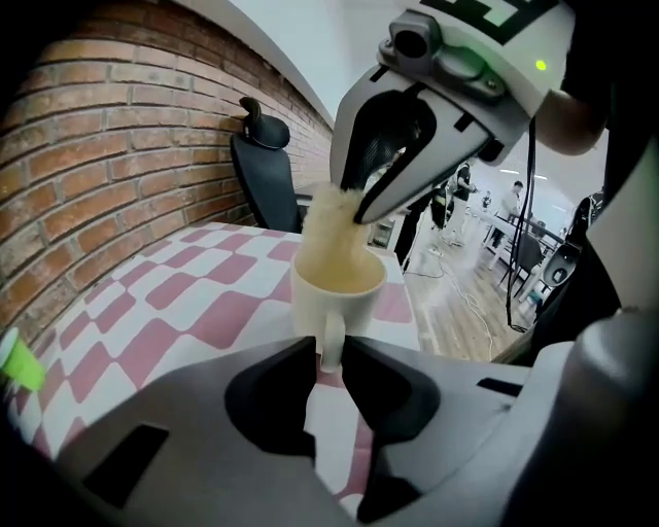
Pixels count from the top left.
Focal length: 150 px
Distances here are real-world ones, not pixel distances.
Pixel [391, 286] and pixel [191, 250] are 428 millimeters apart.
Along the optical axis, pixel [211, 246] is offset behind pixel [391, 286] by 54 millimeters.
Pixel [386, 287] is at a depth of 254 millimeters.
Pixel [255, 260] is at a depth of 283 millimeters.
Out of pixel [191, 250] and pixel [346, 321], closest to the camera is pixel [346, 321].
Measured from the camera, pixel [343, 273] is 141 millimeters away.
